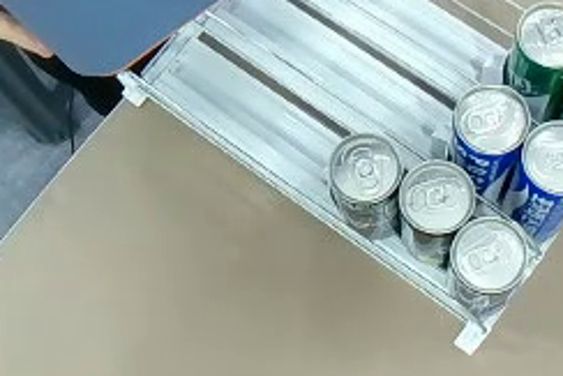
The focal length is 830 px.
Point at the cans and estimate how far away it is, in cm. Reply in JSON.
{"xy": [488, 176], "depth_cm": 57.8}
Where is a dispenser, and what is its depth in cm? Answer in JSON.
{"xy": [338, 28], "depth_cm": 73.0}
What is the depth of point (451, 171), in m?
0.556
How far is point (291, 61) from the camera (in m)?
0.724
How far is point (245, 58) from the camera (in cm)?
73.2
